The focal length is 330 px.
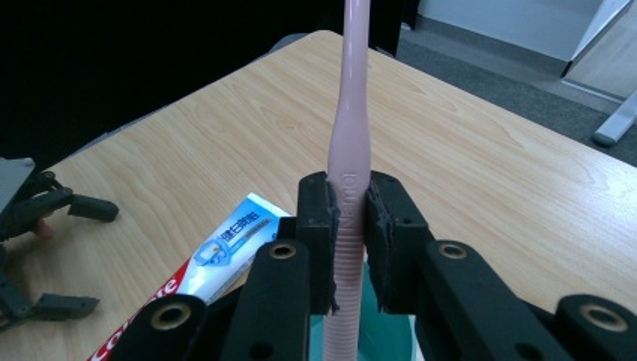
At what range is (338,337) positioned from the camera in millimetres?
103

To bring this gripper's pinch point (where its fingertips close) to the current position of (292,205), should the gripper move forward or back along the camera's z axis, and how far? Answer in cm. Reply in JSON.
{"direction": "forward", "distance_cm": 21.7}

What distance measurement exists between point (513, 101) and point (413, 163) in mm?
1194

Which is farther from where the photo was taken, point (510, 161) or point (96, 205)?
point (510, 161)

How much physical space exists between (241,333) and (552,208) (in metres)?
0.342

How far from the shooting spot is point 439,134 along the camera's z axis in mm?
375

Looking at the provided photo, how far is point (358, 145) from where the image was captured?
0.086m

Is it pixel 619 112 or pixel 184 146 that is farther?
pixel 619 112

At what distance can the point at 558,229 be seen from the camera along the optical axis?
0.948ft

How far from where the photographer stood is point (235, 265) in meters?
0.272

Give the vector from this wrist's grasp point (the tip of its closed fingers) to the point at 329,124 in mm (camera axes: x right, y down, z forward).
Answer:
(6, -75, 289)

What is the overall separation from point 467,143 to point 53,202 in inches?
16.46

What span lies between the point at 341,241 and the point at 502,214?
268mm

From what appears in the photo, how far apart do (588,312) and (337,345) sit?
0.230ft

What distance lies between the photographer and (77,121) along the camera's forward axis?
55.2cm

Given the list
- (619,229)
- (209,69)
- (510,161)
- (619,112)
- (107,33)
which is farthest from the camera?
(619,112)

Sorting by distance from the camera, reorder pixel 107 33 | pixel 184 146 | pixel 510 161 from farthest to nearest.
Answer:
pixel 107 33
pixel 184 146
pixel 510 161

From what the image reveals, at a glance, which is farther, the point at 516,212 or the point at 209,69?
the point at 209,69

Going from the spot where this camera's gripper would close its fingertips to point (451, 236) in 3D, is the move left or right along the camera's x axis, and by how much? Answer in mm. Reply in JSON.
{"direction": "right", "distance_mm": 111}

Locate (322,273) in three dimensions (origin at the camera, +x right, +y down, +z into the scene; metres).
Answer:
(0.001, 0.022, 0.076)

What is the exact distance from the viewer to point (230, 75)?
49.0 cm

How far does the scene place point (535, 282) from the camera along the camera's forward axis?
0.262 meters

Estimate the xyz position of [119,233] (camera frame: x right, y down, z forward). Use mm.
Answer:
(-201, 54, 328)

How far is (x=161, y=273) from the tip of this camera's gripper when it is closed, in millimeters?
251

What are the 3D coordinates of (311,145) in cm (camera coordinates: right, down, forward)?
(-0.7, -4.1, 38.2)

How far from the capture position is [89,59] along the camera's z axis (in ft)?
1.736

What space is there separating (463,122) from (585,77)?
1.332 m
